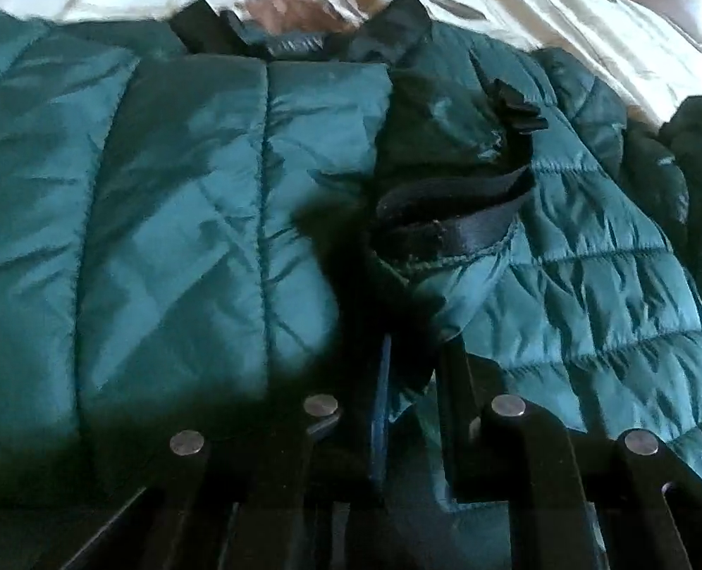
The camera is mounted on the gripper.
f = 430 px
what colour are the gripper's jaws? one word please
black
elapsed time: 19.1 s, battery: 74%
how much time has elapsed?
19.1 seconds
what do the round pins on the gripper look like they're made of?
they look like metal.
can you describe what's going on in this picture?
a puffy green quilted garment is laid out on a light patterned fabric. a black gripper with round metal pins reaches in from the bottom, right by a bunched-up bit with black trim. there's also a small black buckle or clip near the upper right.
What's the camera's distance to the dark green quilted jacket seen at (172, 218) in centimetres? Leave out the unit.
11.9
